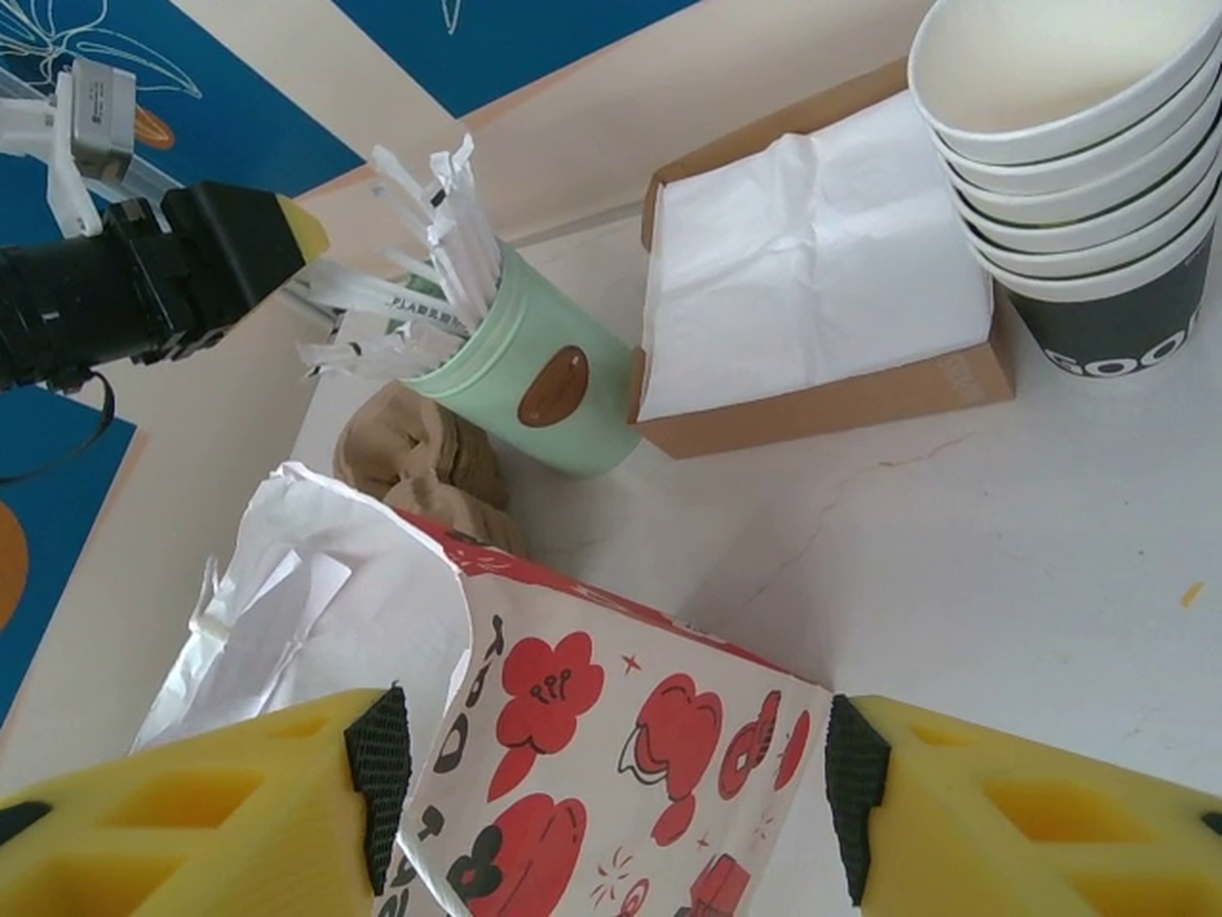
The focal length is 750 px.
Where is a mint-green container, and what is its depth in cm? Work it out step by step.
Pixel: (541, 377)
Edge pixels: (502, 439), (589, 318)
Apparent size = sqrt((589 - 502)**2 + (439 - 318)**2) = 149 px
Physical size ~ 9.5 cm
Distance = focal length * physical size / apparent size = 750 * 9.5 / 149 = 47.8 cm
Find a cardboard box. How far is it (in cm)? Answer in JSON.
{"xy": [969, 377], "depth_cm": 36.8}
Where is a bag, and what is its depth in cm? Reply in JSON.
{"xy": [608, 759], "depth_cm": 24.7}
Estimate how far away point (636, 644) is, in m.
0.248
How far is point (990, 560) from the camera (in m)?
0.359
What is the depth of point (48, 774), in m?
0.712
